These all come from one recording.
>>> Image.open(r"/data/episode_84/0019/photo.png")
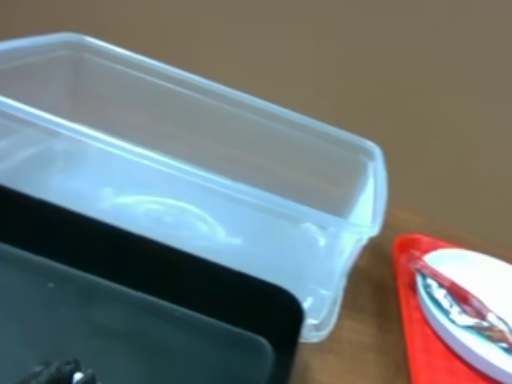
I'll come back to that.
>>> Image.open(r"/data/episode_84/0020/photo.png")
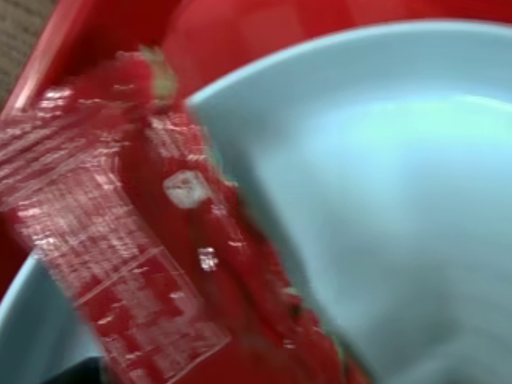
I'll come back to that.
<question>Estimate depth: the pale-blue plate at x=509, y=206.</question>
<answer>~110 mm</answer>
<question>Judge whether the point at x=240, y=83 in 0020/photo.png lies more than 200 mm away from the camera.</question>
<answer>Nope</answer>
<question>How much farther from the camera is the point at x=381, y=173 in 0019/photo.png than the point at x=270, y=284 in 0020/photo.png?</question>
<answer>323 mm</answer>
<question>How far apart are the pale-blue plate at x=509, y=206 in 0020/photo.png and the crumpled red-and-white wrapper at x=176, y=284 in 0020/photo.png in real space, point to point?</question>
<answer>~76 mm</answer>
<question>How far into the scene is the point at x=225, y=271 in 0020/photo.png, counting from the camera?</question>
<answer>~87 mm</answer>
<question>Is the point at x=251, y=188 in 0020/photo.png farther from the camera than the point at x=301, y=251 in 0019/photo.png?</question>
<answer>Nope</answer>
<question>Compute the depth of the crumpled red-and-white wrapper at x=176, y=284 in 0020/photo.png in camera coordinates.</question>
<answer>~84 mm</answer>
